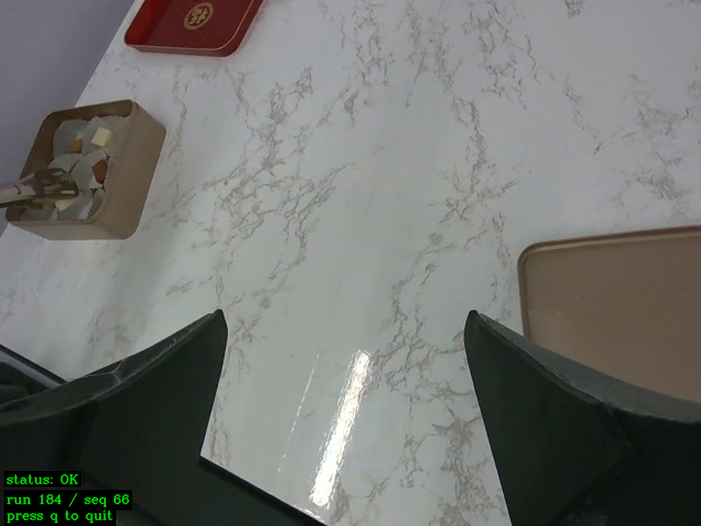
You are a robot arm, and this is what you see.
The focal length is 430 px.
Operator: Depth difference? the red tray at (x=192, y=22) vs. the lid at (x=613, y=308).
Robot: 330 millimeters
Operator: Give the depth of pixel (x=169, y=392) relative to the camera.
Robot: 103 millimeters
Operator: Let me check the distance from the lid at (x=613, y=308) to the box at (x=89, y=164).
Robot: 681 millimeters
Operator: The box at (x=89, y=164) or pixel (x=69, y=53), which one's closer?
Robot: the box at (x=89, y=164)
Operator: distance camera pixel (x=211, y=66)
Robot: 632 millimeters
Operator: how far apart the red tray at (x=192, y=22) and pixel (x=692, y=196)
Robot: 714 millimeters
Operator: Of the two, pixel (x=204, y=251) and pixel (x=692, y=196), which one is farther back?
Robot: pixel (x=204, y=251)
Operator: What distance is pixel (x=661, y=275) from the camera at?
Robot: 348 millimeters
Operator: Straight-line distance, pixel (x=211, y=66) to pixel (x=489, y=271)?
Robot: 507 millimeters
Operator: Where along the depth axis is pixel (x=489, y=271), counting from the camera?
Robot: 398 millimeters
